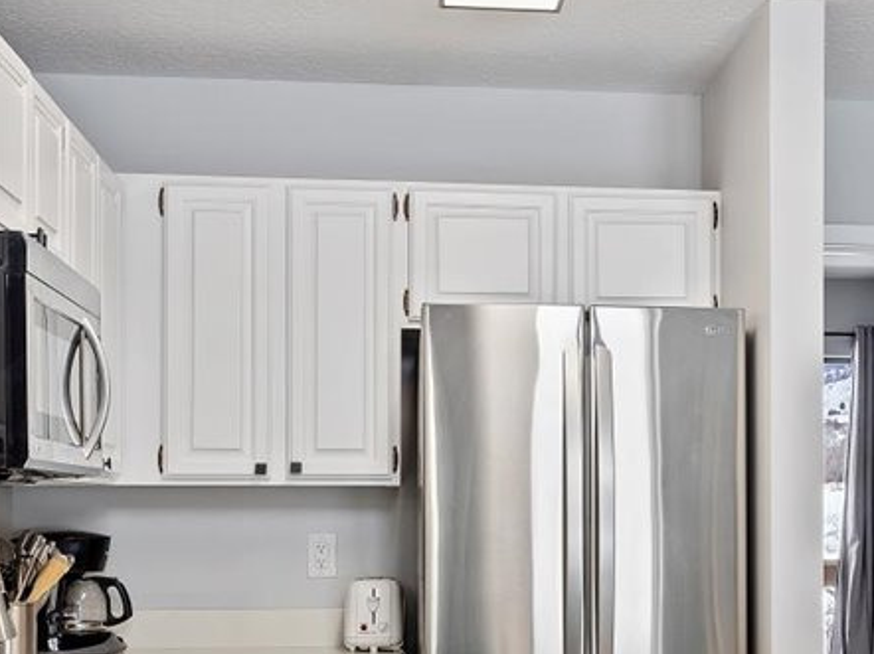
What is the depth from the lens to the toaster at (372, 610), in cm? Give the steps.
Edges: (371, 577), (371, 652)
Real span parallel to the image plane ≈ 20.4 cm
Apparent span = 652 - 577 = 75 px
Focal length ≈ 1600 px
Distance = focal length · real span / apparent span = 1600 · 20.4 / 75 = 435.2 cm
